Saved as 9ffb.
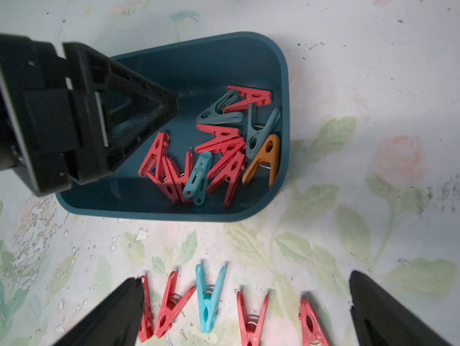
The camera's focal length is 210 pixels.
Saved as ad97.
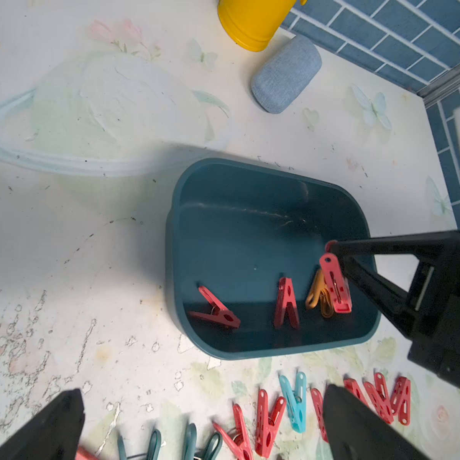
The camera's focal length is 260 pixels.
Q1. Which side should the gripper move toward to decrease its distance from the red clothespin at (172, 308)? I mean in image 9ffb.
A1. Left.

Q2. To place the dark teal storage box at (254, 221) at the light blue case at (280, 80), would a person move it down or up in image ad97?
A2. Up.

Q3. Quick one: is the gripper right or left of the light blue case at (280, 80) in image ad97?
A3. Left.

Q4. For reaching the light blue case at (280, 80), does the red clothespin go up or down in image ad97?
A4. Up.

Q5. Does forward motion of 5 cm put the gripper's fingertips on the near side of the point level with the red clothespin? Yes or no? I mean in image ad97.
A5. Yes.

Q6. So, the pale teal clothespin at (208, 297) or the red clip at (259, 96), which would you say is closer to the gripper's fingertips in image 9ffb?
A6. The pale teal clothespin.

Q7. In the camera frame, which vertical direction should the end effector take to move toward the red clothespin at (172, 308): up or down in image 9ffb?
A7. Down.

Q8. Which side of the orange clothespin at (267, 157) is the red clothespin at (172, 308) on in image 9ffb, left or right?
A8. Left.

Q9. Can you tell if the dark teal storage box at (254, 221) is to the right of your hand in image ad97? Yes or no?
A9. Yes.

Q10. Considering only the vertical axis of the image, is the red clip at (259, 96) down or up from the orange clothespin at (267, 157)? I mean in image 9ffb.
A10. Up.

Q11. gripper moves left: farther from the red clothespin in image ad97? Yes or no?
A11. Yes.

